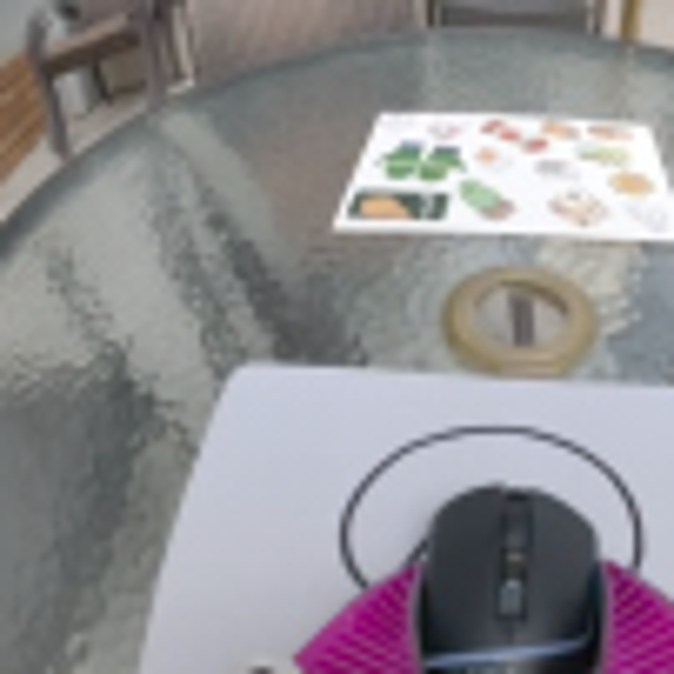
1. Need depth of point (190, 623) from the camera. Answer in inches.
approximately 8.1 inches
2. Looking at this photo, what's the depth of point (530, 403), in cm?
approximately 24.6 centimetres
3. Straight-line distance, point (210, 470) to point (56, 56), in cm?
approximately 249.0 centimetres
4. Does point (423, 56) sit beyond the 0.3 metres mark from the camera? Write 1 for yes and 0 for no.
1
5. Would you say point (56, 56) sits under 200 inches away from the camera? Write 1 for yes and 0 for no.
1
